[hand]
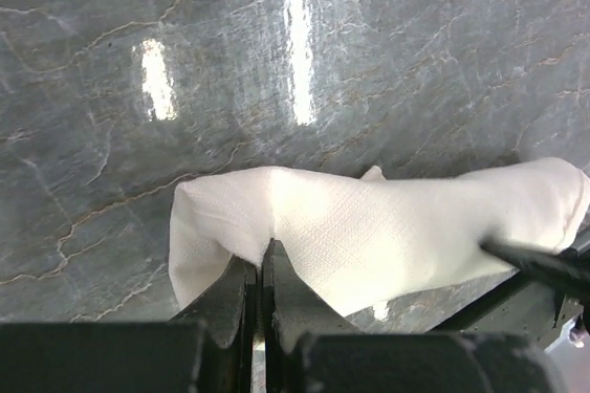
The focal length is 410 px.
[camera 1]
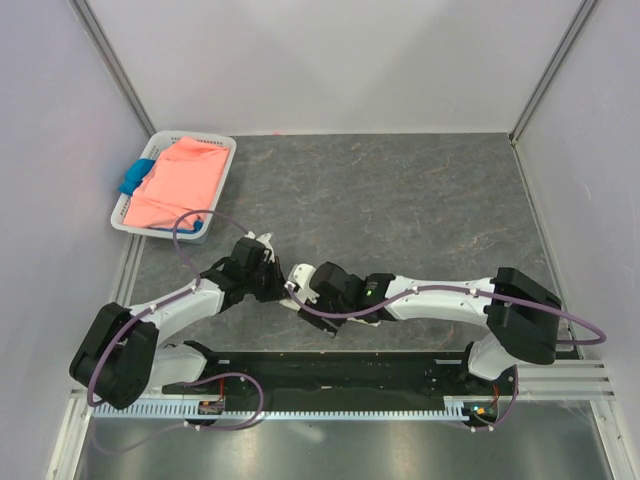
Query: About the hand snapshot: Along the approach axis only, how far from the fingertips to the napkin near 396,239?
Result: approx. 12 millimeters
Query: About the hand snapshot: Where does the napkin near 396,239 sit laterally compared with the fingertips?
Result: 55 millimeters right
